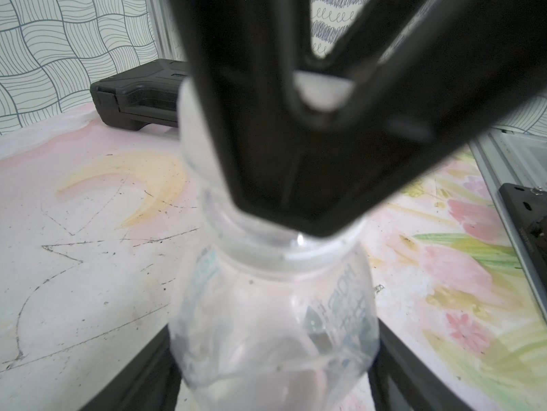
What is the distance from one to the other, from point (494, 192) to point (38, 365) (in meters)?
0.502

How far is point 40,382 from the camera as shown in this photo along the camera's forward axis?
15.3 cm

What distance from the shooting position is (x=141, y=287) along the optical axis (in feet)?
0.658

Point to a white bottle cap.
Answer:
(319, 92)

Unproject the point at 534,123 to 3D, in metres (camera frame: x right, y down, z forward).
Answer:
(0.489, -0.144, 0.426)

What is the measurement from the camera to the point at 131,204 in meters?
0.269

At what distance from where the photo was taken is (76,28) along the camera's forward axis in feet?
1.436

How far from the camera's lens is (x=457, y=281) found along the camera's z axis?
0.218m

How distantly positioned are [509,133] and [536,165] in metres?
0.110

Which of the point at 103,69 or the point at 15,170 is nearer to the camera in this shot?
the point at 15,170

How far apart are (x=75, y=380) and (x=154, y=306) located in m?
0.058

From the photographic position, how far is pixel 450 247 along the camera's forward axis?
9.63 inches

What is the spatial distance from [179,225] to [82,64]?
46.4 centimetres

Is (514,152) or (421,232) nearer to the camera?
(421,232)

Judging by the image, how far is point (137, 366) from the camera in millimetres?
69

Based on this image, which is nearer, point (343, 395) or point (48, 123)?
point (343, 395)

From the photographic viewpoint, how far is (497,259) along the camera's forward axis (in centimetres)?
23.7

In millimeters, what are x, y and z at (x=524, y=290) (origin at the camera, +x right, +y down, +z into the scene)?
(233, 73, 214)
